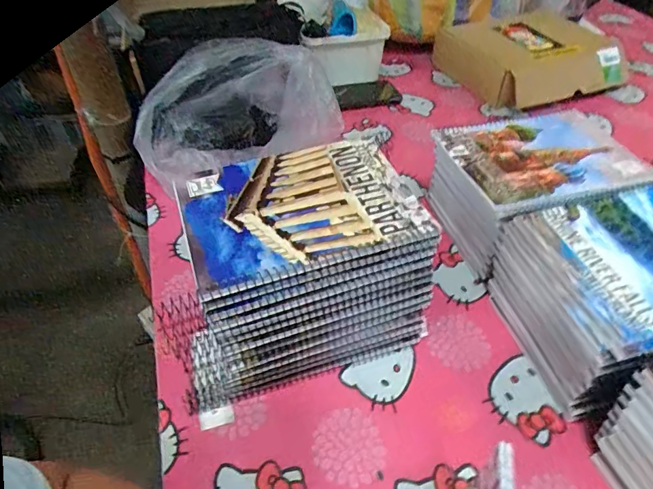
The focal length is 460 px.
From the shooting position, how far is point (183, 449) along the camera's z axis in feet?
1.327

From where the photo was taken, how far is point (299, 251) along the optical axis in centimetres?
35.8

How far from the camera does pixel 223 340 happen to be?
14.48 inches

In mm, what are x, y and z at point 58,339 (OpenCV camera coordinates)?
(-355, 126, 607)

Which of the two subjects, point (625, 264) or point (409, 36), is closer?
point (625, 264)

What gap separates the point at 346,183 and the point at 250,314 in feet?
0.488

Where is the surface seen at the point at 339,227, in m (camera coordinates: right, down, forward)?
(0.011, -0.014, 0.381)

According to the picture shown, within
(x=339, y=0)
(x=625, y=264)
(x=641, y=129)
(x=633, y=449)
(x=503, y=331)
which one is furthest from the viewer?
(x=339, y=0)

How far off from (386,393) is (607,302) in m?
0.208

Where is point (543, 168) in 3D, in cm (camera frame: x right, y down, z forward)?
(23.5, -8.3, 49.7)

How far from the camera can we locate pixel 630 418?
351 mm

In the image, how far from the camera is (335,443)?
0.408 meters

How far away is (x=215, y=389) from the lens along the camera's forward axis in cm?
40.7

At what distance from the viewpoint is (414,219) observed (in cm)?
38.6

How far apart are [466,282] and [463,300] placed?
2.7 centimetres

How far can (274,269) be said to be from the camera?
346mm

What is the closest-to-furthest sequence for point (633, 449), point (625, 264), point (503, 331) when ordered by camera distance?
point (633, 449) → point (625, 264) → point (503, 331)

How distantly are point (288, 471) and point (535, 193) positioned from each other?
0.354 m

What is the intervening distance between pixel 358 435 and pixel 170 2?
0.612 metres

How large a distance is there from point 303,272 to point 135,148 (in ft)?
1.252

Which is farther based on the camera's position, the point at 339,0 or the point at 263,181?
the point at 339,0

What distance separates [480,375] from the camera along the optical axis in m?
0.452

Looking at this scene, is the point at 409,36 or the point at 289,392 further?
the point at 409,36
